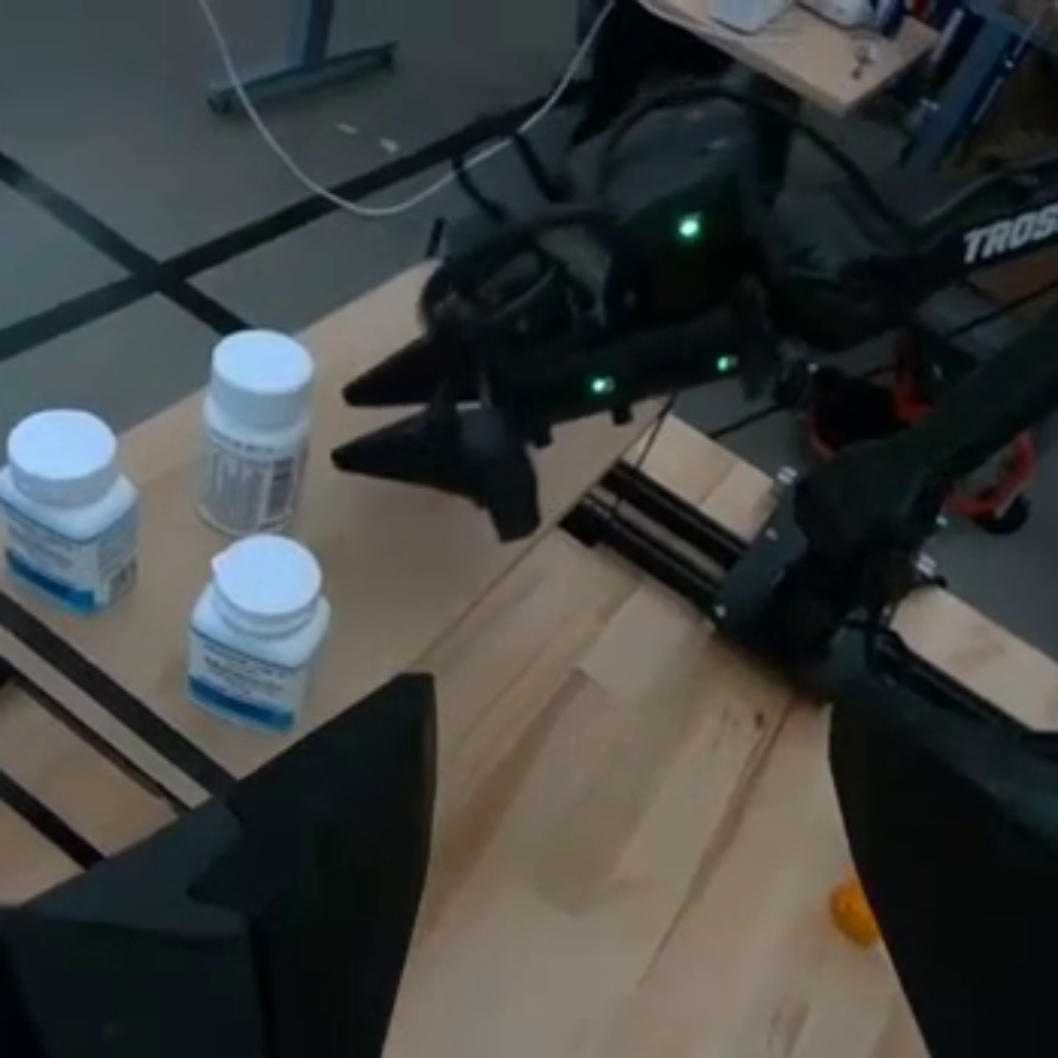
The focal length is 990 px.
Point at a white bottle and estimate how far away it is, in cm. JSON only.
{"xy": [262, 616], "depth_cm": 36.2}
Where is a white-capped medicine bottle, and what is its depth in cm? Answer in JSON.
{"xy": [68, 495], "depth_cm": 38.1}
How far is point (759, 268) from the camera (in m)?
0.430
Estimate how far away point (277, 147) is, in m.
2.656
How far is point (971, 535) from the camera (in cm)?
239.8
